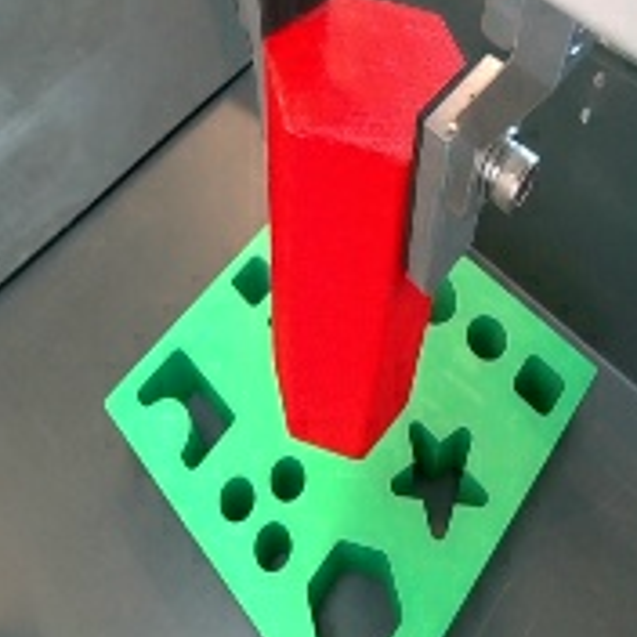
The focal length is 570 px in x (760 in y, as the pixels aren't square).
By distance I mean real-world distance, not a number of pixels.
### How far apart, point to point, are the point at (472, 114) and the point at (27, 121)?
Roughly 47.1 cm.

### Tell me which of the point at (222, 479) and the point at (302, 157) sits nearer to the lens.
Should be the point at (302, 157).

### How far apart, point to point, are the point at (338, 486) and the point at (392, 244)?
I get 23.0 cm.

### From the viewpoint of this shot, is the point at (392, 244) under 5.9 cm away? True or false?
False.

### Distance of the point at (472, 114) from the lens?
The camera is 10.3 cm from the point at (472, 114).

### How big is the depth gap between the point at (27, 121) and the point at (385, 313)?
It's 33.3 cm farther away.

